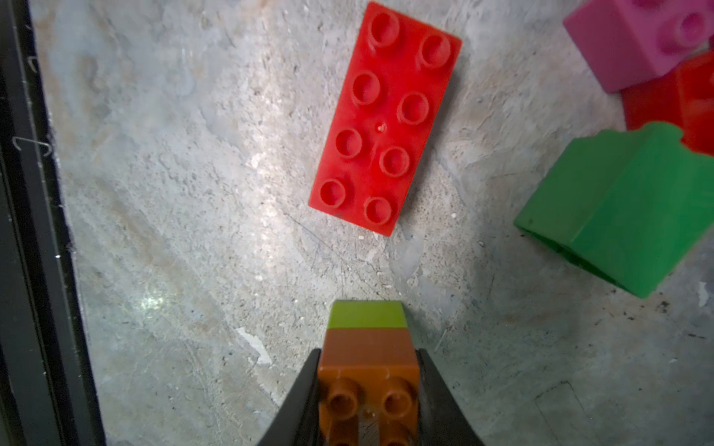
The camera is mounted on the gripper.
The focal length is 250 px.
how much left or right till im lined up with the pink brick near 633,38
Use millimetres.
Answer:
85 to the right
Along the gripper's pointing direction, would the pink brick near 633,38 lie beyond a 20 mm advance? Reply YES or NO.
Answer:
YES
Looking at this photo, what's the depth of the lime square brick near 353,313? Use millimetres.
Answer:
104
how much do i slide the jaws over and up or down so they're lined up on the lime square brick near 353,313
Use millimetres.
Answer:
5 to the left, 9 up
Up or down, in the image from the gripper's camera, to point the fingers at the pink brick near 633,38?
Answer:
up
